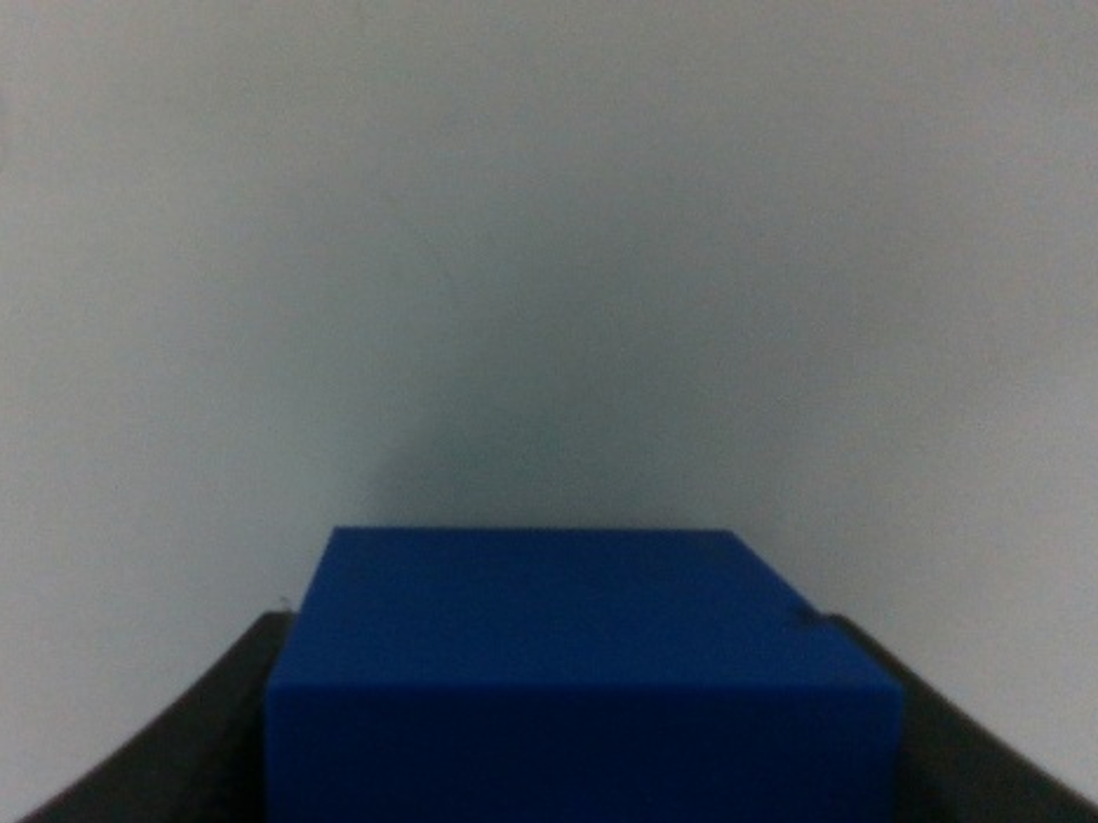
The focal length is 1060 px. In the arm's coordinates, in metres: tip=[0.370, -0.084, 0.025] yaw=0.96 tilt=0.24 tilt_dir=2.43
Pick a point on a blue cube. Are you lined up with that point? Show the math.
Blue cube: at (577, 683)
Where the gripper would land: (548, 704)
Error right in the picture ≈ 0.001 m
Error up in the picture ≈ 0.011 m
Picture right, in the arm's axes = (cos(yaw), sin(yaw)) = (cos(0.96), sin(0.96)) = (0.574, 0.819)
Picture up, in the arm's axes = (-sin(yaw), cos(yaw)) = (-0.819, 0.574)
Move = error right × picture right + error up × picture up = 0.001 × (0.574, 0.819) + 0.011 × (-0.819, 0.574) = (-0.008, 0.007) m
Target = tip + move = (0.370, -0.084) + (-0.008, 0.007) = (0.362, -0.077) m
Length of the move = √((-0.008)² + 0.007²) = 0.011 m
Lined up (within 0.02 m)? 0.011 < 0.02, so yes
